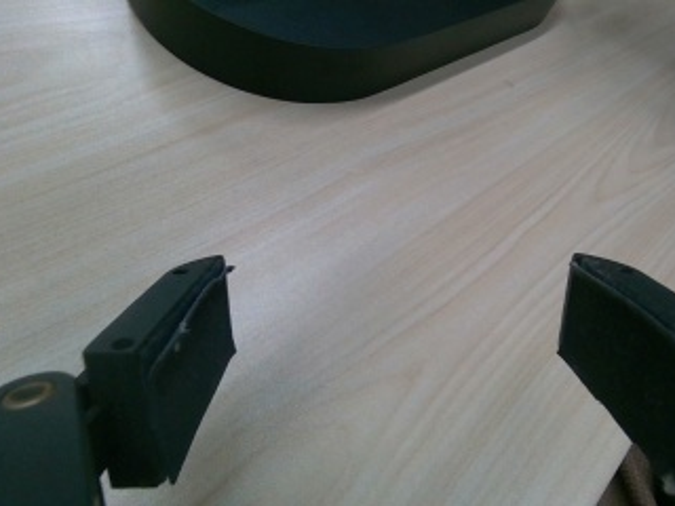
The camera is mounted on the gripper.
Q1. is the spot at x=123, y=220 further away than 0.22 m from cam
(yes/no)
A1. no

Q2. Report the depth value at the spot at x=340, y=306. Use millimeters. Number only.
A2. 160

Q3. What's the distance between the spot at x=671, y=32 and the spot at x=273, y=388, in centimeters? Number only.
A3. 41.1

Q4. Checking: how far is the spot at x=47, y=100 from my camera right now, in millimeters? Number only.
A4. 171

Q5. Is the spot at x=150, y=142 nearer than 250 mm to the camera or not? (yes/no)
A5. yes

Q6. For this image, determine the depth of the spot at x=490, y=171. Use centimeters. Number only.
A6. 21.3

